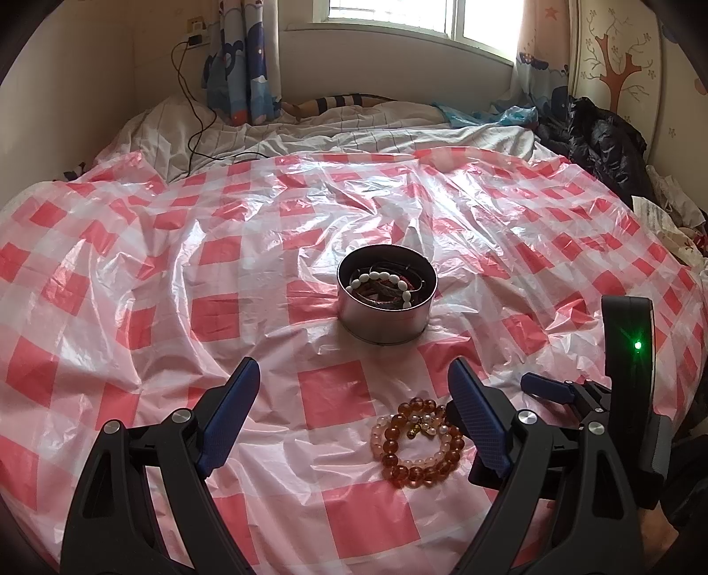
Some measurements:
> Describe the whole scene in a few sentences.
A shiny red-and-white checked plastic sheet is spread over a surface that looks like a bed, below a window with patterned curtains. A round metal tin with beaded jewellery inside stands on the sheet, and more beaded loops in amber and pale tones lie closer to the camera. Black gripper fingers reach in from the bottom, and a black device with a green light is at the right.
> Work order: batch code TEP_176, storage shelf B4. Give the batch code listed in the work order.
The batch code is TEP_176.
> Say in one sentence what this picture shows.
An open black gripper is held over a checked plastic sheet with beaded bracelets and a round metal tin on it.
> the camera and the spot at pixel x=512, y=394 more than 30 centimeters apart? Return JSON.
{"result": false}
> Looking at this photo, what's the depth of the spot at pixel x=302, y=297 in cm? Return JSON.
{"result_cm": 28.3}
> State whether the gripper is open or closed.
It is open.
